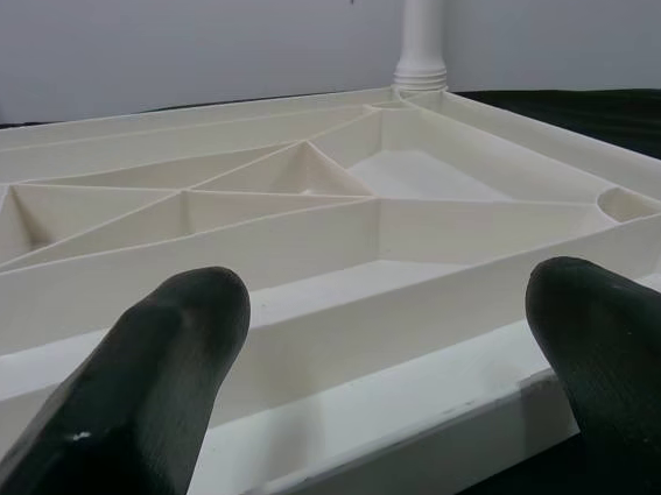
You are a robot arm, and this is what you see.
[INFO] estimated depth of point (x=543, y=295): 0.095 metres.
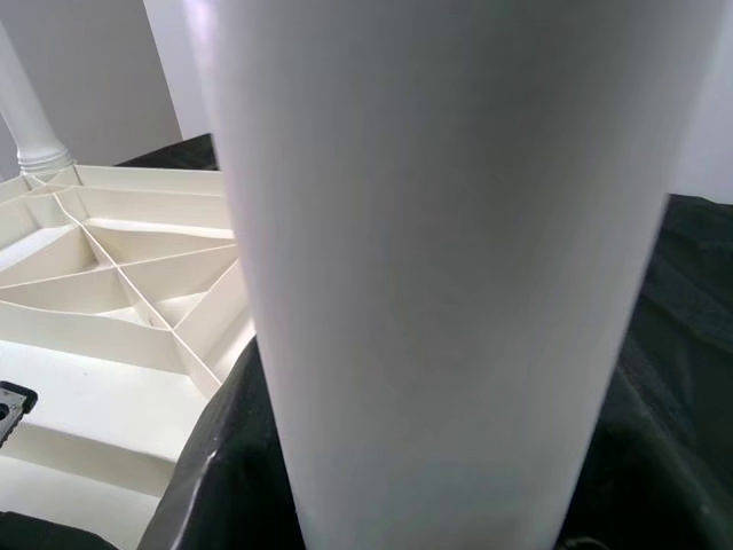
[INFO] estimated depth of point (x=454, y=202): 0.047 metres.
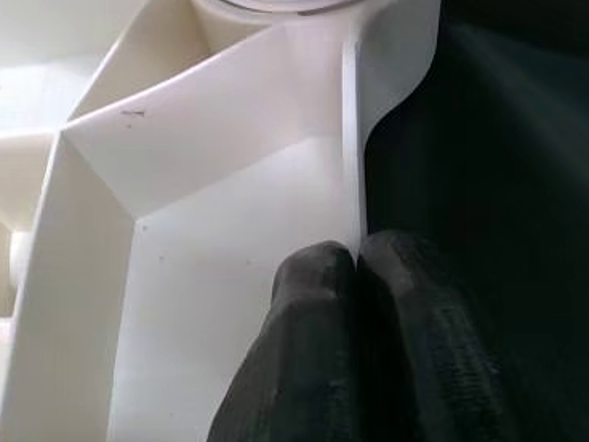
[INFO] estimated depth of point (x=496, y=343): 0.065 metres.
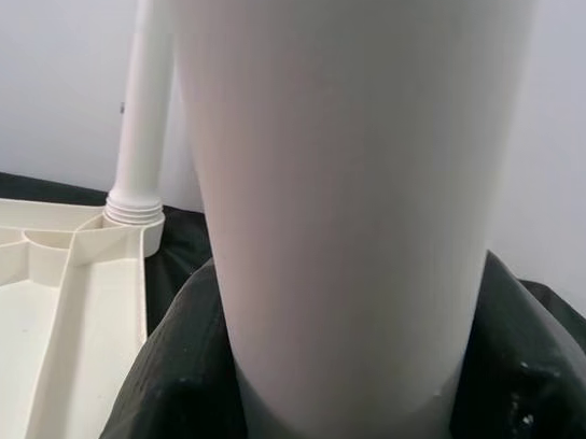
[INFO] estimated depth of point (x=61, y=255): 0.347 metres.
